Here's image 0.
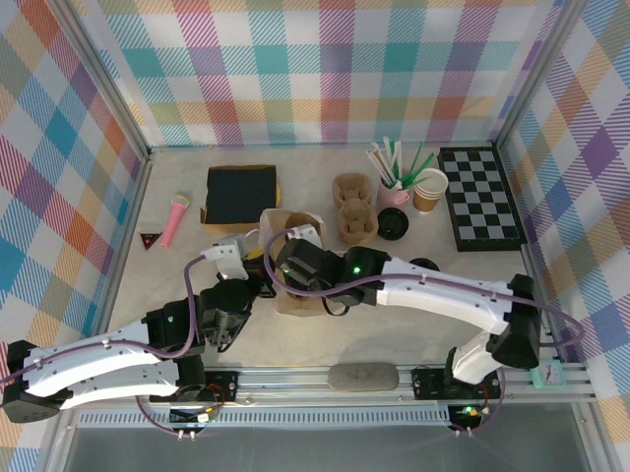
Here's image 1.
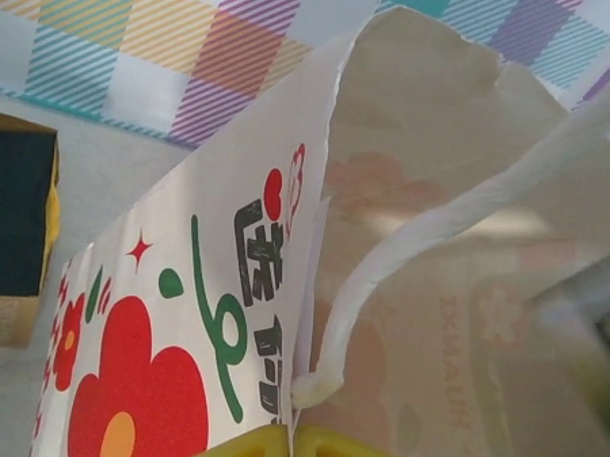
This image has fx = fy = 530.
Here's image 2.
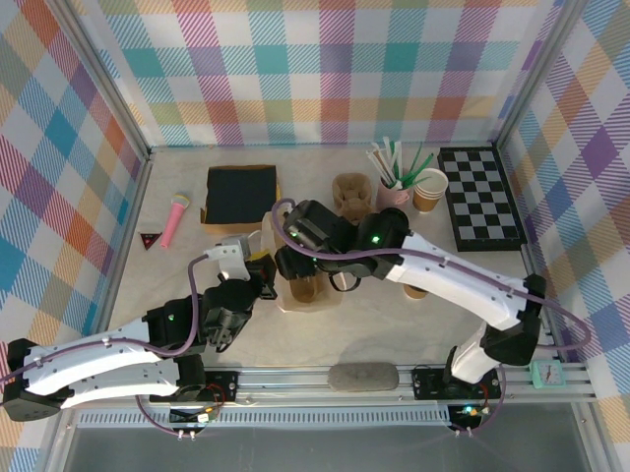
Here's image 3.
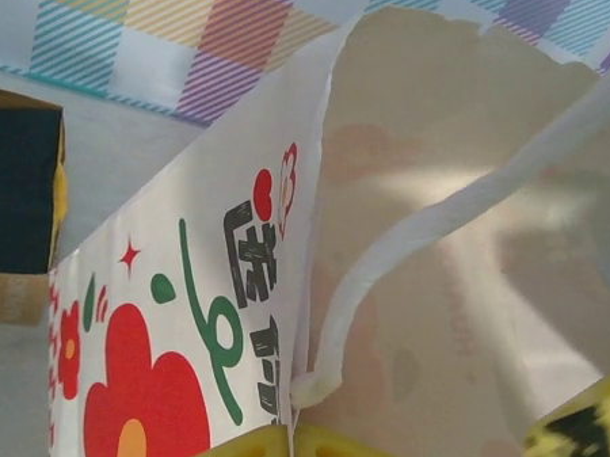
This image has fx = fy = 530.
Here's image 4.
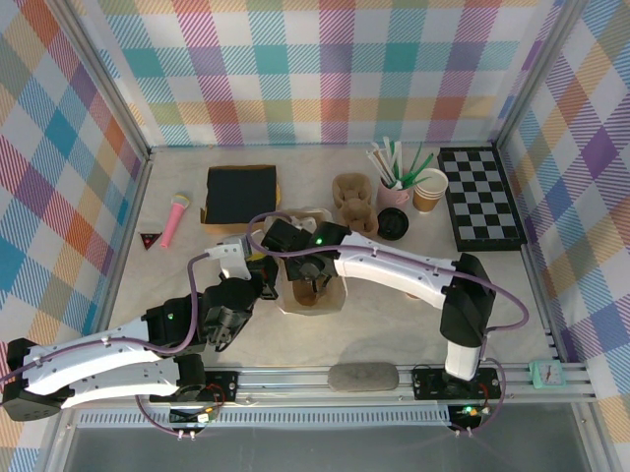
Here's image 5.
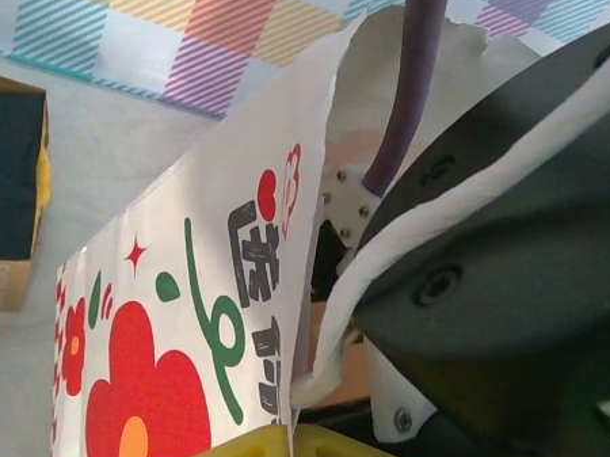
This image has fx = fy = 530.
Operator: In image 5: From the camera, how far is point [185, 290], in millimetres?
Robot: 144 mm
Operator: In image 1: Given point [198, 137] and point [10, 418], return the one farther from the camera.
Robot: point [198, 137]
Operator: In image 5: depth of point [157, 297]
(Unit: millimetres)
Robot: 158 mm
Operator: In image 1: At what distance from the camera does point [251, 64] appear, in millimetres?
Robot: 666 mm
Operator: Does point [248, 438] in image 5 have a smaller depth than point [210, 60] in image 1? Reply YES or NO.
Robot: YES
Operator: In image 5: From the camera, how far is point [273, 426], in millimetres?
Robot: 86 mm
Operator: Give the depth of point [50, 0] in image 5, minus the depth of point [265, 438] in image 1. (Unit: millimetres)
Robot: 491 mm
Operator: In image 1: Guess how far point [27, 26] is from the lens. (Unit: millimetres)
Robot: 571 mm
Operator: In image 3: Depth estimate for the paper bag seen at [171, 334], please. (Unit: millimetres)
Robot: 160 mm
